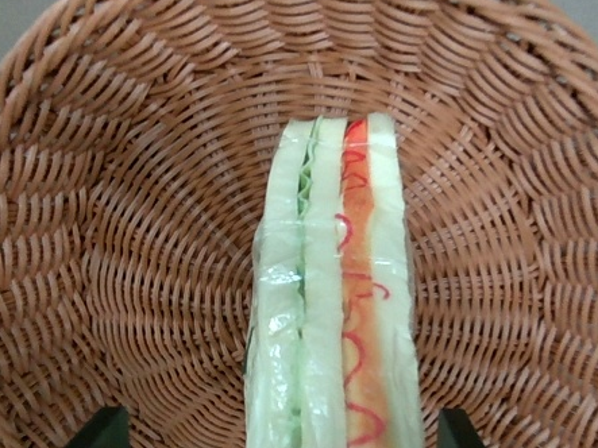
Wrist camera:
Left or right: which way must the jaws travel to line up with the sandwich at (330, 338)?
Right.
